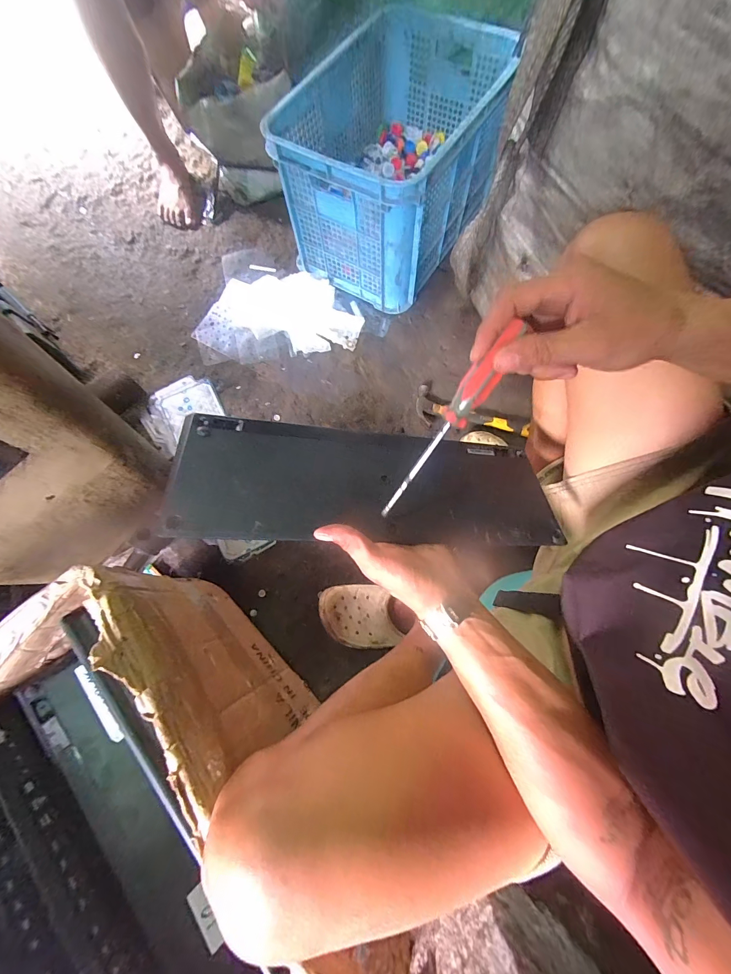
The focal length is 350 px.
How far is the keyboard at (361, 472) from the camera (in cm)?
37.4
